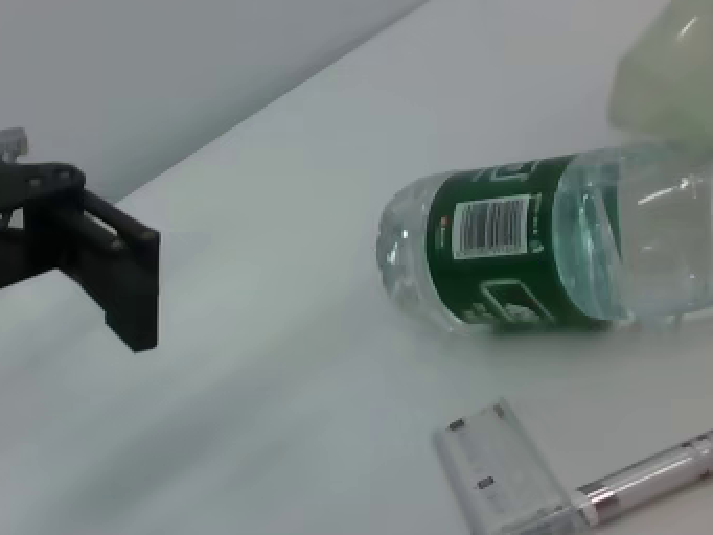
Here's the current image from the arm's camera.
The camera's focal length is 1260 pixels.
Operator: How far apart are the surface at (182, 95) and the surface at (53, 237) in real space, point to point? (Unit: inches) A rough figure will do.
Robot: approx. 21 inches
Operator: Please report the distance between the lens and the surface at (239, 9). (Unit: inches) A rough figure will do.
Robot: approx. 35 inches
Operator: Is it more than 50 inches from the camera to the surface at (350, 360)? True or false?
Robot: false
